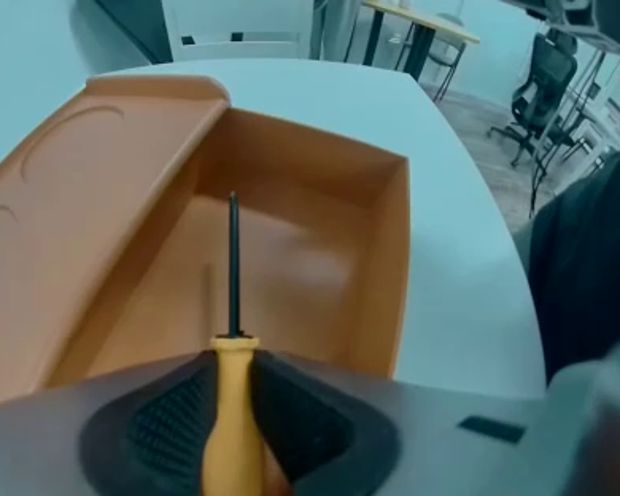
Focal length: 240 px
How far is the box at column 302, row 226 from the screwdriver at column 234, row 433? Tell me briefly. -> About 133 mm apart.
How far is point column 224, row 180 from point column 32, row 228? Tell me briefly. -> About 137 mm apart.
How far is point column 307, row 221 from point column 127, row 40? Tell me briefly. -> About 1207 mm apart.
